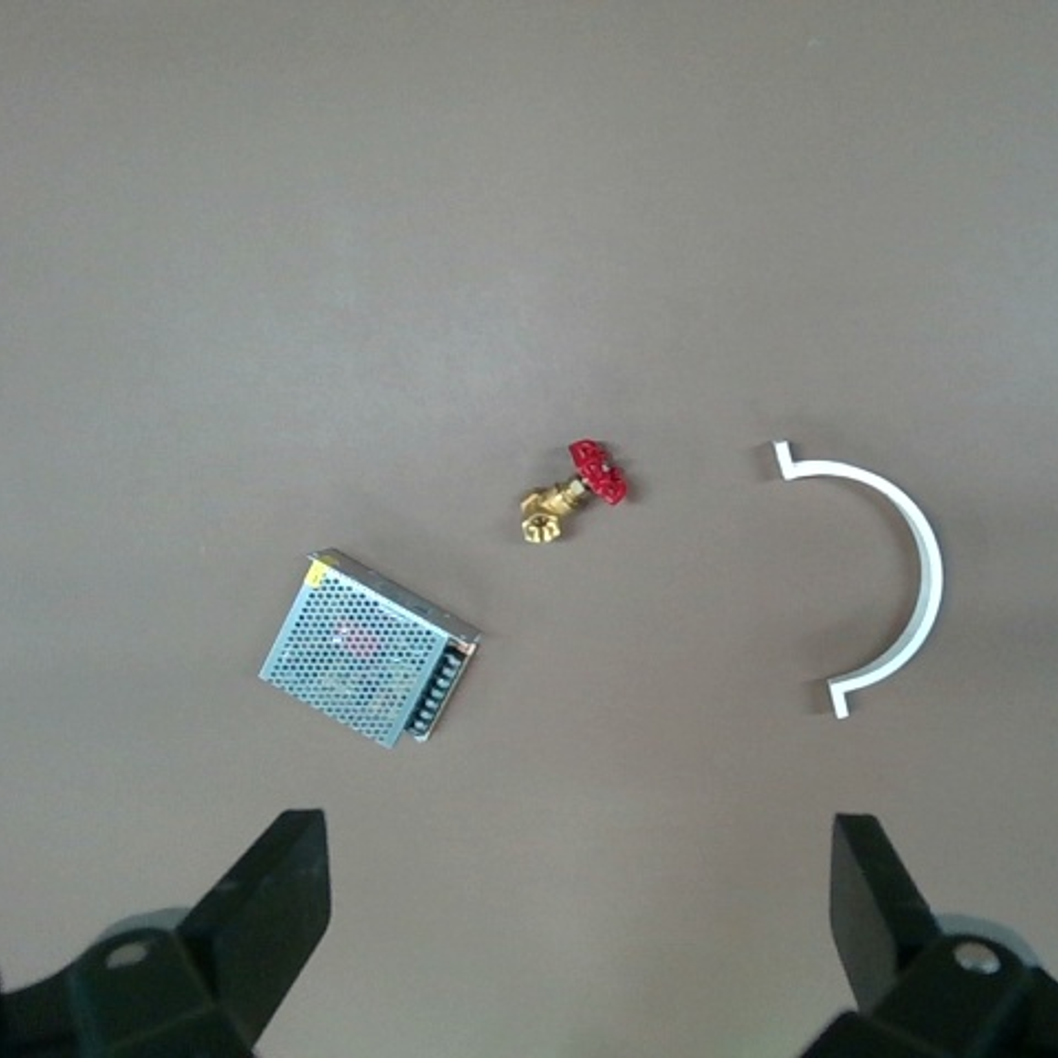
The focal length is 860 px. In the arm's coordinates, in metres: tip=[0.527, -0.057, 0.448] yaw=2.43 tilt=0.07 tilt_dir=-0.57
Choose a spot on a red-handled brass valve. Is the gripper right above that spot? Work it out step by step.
Red-handled brass valve: pixel (549, 505)
Spot straight below the gripper: (665, 562)
Error right in the picture ~ -0.077 m
Error up in the picture ~ 0.043 m
Picture right, in the arm's axes = (cos(yaw), sin(yaw)) = (cos(2.43), sin(2.43)) = (-0.757, 0.653)
Picture up, in the arm's axes = (-sin(yaw), cos(yaw)) = (-0.653, -0.757)
Move = error right * picture right + error up * picture up = -0.077 * (-0.757, 0.653) + 0.043 * (-0.653, -0.757) = (0.030, -0.083) m
New position = tip + move = (0.527, -0.057) + (0.030, -0.083) = (0.557, -0.140) m
Distance to move = sqrt(0.030**2 + (-0.083)**2) = 0.088 m
Lined up (within 0.02 m)? 0.088 >= 0.02, so no
